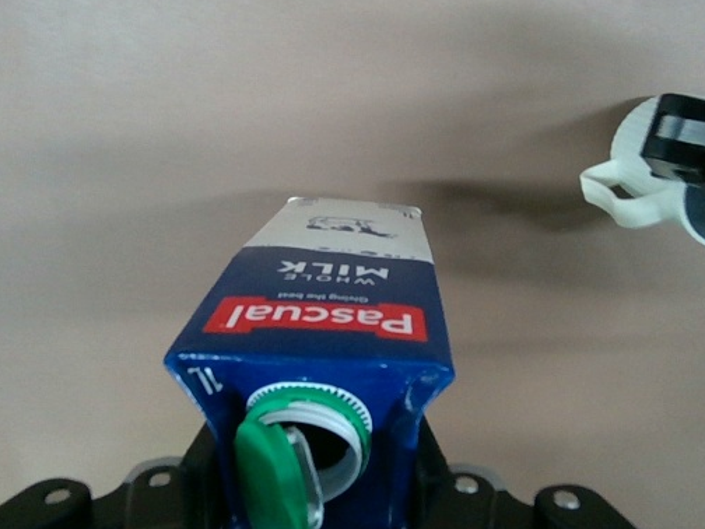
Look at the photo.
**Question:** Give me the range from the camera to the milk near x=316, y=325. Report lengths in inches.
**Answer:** The camera is 5.4 in from the milk near x=316, y=325.

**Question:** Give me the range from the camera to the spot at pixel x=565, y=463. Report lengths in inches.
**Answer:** The camera is 19.5 in from the spot at pixel x=565, y=463.

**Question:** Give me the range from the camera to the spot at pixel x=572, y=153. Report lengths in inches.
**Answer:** The camera is 15.4 in from the spot at pixel x=572, y=153.

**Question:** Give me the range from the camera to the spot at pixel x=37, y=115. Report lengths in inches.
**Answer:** The camera is 16.4 in from the spot at pixel x=37, y=115.

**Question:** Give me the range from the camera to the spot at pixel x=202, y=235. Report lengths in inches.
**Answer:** The camera is 17.4 in from the spot at pixel x=202, y=235.

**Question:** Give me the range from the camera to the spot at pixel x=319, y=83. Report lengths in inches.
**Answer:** The camera is 15.3 in from the spot at pixel x=319, y=83.

